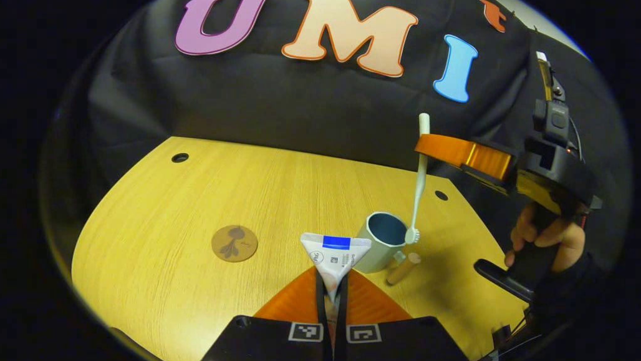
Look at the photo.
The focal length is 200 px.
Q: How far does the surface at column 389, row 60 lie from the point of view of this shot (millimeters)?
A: 446
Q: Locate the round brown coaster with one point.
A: column 234, row 243
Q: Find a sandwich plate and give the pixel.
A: not in view
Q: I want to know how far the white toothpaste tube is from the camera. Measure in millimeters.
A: 123
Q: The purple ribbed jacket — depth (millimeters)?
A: no purple ribbed jacket visible
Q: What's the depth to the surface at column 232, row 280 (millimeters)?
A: 255
